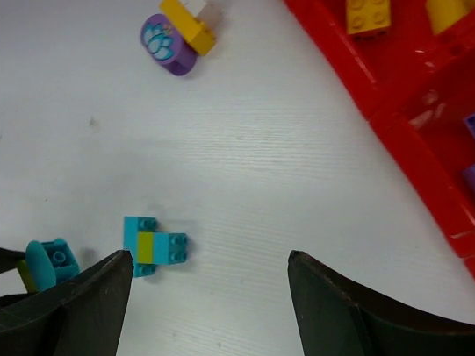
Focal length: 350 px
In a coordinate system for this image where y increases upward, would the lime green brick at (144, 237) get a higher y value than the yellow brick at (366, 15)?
no
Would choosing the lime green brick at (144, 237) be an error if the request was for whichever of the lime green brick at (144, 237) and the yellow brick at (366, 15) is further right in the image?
yes
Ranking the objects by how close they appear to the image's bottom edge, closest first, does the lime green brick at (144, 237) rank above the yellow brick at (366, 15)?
yes
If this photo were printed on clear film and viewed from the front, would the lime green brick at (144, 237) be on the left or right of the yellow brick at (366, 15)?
left
